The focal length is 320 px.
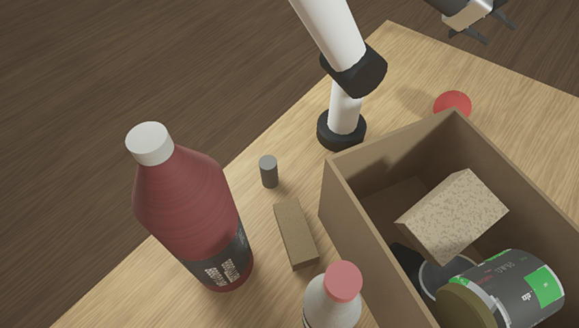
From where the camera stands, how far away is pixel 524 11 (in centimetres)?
203.8

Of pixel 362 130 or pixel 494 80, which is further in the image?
pixel 494 80

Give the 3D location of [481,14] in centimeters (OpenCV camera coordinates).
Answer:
(36.1, -28.1, 60.4)

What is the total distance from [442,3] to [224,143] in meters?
1.098

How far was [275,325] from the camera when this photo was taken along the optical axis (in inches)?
17.51

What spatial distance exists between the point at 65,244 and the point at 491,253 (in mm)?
1410

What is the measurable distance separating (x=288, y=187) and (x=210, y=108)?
1.177 m

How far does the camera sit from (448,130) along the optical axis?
457 millimetres

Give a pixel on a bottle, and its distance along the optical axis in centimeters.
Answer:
(333,297), 25.3 centimeters

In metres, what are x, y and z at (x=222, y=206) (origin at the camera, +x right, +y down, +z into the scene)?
(-0.062, 0.040, 0.298)

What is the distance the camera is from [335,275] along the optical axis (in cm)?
25.6

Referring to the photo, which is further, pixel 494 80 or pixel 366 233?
pixel 494 80

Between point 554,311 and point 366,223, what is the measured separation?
191 mm

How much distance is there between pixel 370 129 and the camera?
634 millimetres

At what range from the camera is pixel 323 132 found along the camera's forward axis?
0.588m

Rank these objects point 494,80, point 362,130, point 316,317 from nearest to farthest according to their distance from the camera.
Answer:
point 316,317 → point 362,130 → point 494,80

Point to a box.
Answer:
(295, 234)

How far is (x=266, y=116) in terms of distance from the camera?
1.587 metres

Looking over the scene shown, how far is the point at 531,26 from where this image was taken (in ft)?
6.386

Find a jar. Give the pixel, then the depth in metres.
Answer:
(501,293), 0.293 metres
